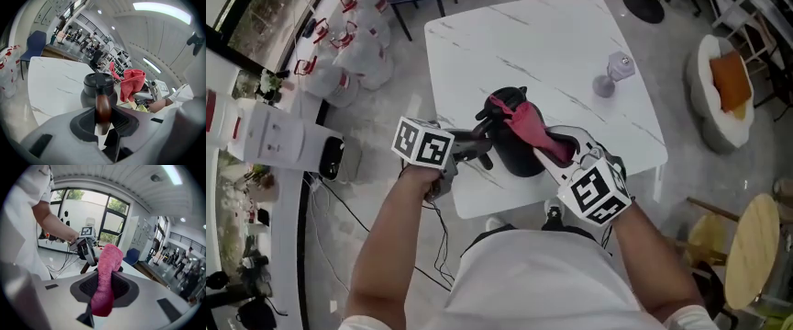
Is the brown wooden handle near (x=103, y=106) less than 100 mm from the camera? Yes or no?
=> Yes.
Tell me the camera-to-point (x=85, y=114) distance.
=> Approx. 68 mm.
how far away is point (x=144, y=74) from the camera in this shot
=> Approx. 109 mm.
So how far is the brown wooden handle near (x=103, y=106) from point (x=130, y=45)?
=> Approx. 3768 mm.
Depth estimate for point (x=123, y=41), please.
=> Approx. 2370 mm.
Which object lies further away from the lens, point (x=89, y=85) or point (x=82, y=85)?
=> Point (x=82, y=85).
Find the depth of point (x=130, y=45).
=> Approx. 2398 mm.
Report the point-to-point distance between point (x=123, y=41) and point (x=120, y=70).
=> Approx. 2111 mm.
